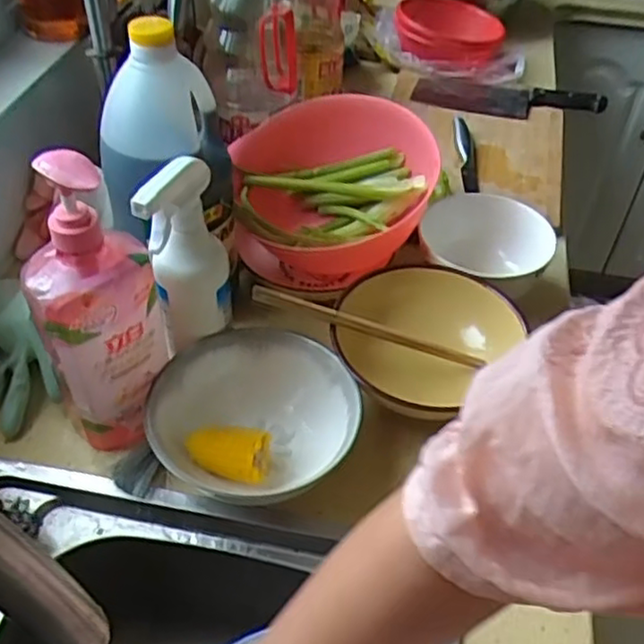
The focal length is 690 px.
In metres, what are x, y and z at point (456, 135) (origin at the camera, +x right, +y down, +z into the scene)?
(0.167, -0.231, 0.873)

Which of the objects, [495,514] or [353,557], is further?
[353,557]

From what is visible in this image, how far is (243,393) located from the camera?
0.615 m

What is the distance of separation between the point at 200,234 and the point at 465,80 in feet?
1.823

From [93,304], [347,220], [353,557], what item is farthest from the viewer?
[347,220]

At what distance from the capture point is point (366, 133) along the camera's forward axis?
71.4 cm

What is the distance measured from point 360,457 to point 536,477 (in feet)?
1.083

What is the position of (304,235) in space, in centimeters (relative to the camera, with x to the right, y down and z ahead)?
(-1.7, -8.9, 71.6)

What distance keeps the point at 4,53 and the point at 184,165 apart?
307 millimetres

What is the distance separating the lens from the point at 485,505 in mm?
289

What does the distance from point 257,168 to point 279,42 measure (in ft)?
0.423

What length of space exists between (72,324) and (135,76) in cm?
19.8

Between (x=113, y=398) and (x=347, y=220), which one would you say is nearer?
(x=113, y=398)

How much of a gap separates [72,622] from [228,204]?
437mm

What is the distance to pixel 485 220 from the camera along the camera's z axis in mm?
738

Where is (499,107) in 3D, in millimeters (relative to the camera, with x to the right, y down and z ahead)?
(236, -286, 937)

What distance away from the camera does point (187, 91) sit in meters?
0.570

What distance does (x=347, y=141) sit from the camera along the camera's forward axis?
0.725m

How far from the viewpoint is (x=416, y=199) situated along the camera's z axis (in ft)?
2.365

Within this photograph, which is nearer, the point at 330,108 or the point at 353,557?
the point at 353,557

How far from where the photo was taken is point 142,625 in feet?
2.096

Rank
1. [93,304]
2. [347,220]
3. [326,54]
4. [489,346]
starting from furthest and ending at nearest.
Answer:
[326,54], [347,220], [489,346], [93,304]

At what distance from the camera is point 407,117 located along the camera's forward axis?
692 millimetres
